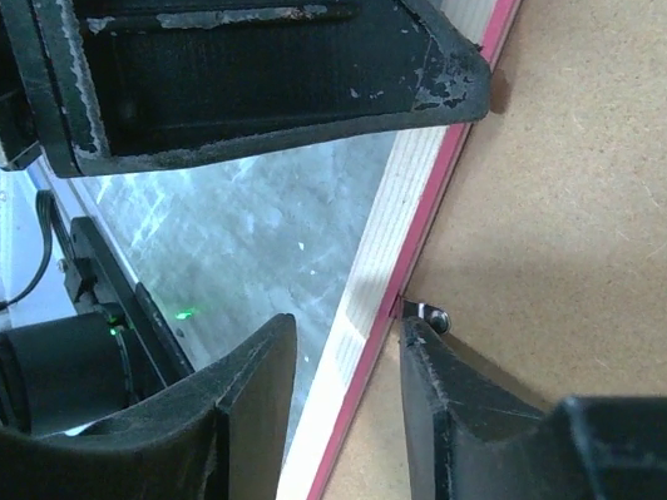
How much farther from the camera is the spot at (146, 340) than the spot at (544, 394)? Depth difference is 0.185 meters.
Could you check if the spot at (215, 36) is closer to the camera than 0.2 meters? Yes
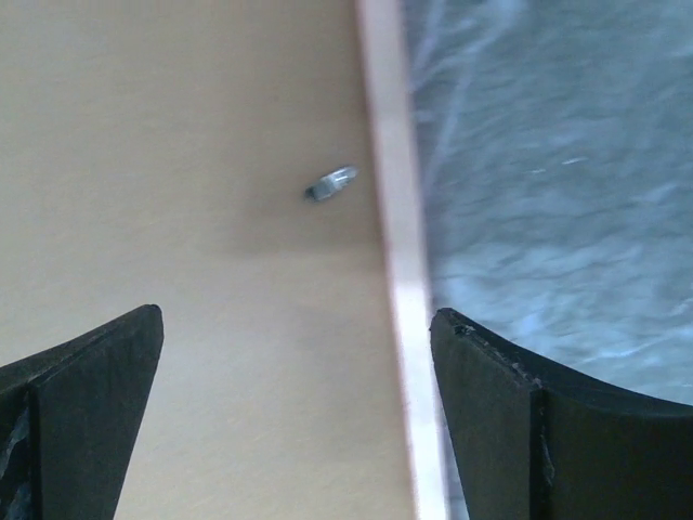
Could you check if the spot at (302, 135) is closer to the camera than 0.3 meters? Yes
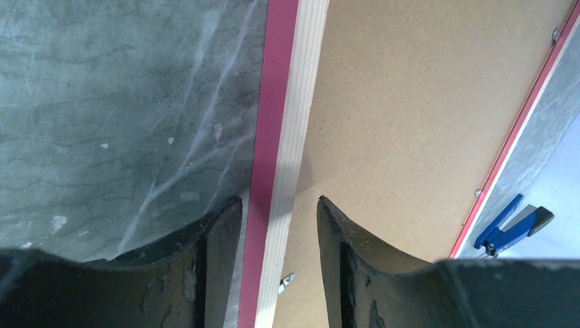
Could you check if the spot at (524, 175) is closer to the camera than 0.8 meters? Yes
